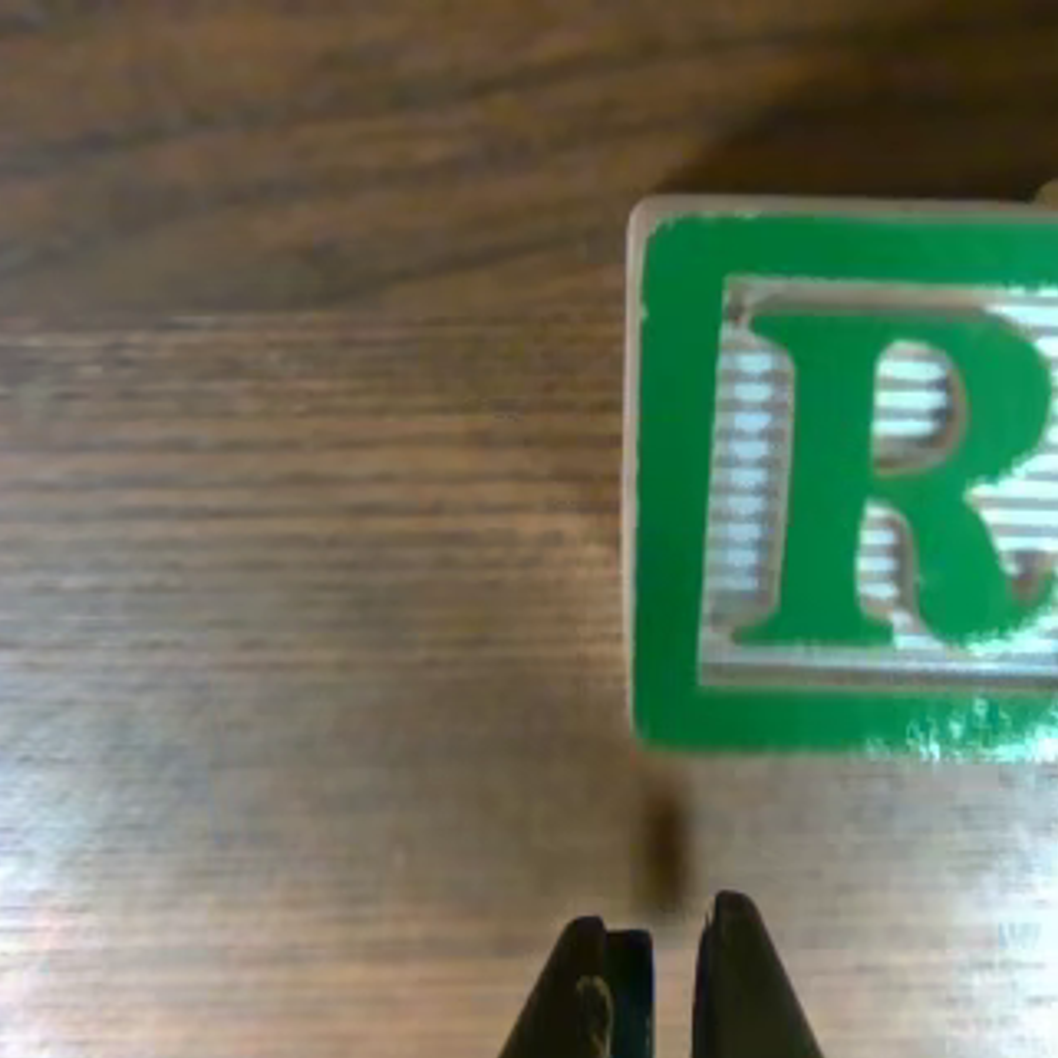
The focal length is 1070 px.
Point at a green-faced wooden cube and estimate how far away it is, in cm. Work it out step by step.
Pixel: (927, 367)
Opposite edges: (918, 753), (934, 206)
Size in pixels = √((934 - 918)² + (753 - 206)²) = 547 px
Real size ≈ 3.0 cm
Distance = focal length · real size / size in pixels = 1070 · 3.0 / 547 = 5.9 cm
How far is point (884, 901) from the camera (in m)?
0.10
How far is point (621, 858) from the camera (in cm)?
10.1
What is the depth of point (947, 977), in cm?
10.7
